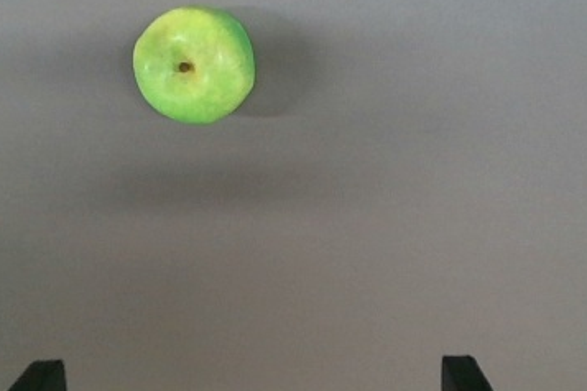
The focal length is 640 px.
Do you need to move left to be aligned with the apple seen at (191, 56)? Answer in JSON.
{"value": true}
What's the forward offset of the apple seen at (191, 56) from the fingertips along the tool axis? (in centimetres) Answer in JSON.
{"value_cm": 25.1}
